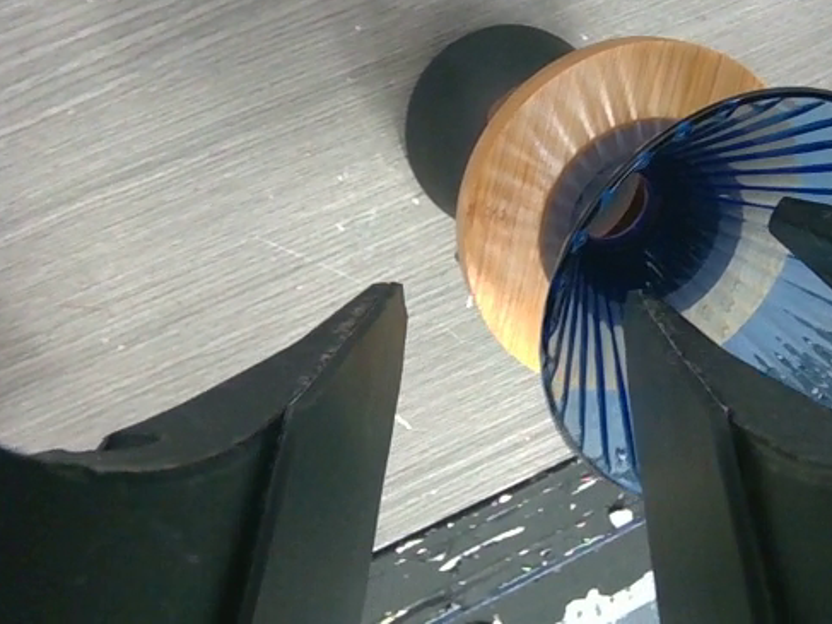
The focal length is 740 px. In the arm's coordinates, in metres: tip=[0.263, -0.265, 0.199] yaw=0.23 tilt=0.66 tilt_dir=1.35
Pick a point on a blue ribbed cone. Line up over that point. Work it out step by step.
Blue ribbed cone: at (673, 240)
Going straight down, the gripper lands at: (460, 247)
Offset right in the picture ~ 0.066 m
Offset up in the picture ~ -0.008 m
Picture right, in the arm's axes = (cos(yaw), sin(yaw)) = (cos(0.23), sin(0.23)) = (0.974, 0.228)
Picture up, in the arm's axes = (-sin(yaw), cos(yaw)) = (-0.228, 0.974)
Move = offset right * picture right + offset up * picture up = 0.066 * (0.974, 0.228) + (-0.008) * (-0.228, 0.974) = (0.066, 0.007) m
Target = tip + move = (0.263, -0.265) + (0.066, 0.007) = (0.329, -0.258) m
Distance to move = sqrt(0.066**2 + 0.007**2) = 0.066 m
Lined up already (within 0.02 m)? 0.066 >= 0.02, so no
